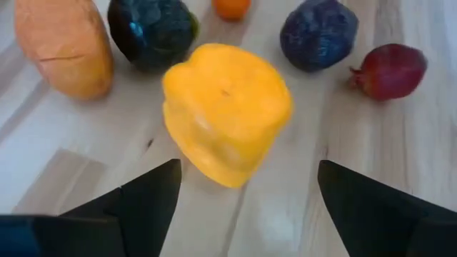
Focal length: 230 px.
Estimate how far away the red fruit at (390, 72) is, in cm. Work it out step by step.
Real size ≈ 4.6 cm
Edges: (373, 50), (408, 94)
Size in pixels = √((408 - 373)² + (94 - 50)²) = 56 px
Depth = focal length · real size / size in pixels = 230 · 4.6 / 56 = 18.9 cm
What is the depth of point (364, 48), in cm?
24.3
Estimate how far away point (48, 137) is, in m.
0.161
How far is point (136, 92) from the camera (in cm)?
18.6
